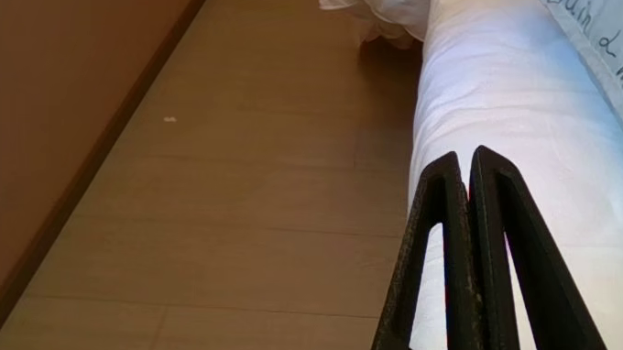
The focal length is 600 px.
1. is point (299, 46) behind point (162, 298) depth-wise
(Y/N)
Y
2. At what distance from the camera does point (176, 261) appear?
1.21 metres
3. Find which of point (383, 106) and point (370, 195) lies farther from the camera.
point (383, 106)
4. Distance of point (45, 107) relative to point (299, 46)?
0.77 metres
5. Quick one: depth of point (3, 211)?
1.14 metres
